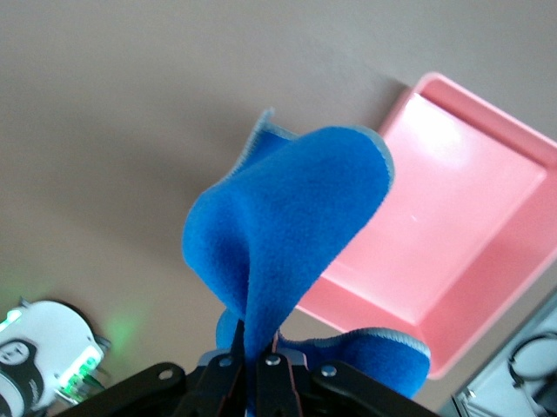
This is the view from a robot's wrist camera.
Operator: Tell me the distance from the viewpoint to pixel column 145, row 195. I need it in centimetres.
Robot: Roughly 53.6 centimetres from the viewpoint.
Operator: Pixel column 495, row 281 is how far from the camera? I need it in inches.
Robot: Its depth is about 17.5 inches.
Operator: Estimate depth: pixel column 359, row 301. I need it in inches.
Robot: Approximately 20.8 inches.
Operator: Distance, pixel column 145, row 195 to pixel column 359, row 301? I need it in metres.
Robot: About 0.379 metres, straight-line.
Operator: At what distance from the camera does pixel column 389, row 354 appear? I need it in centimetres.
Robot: It's roughly 15.1 centimetres from the lens.
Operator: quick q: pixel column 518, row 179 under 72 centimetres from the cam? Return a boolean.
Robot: True
